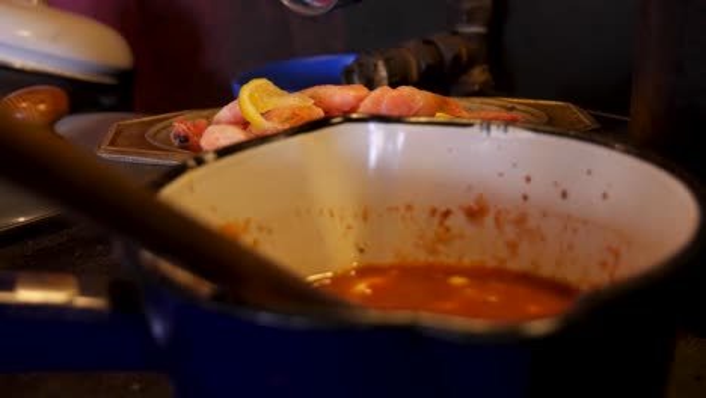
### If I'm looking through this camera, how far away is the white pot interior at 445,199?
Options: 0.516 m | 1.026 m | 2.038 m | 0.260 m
0.516 m

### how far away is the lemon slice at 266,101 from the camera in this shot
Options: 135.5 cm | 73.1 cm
73.1 cm

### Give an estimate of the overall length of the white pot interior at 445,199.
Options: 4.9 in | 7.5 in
7.5 in

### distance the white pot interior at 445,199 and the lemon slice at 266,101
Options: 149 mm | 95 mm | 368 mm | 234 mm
234 mm

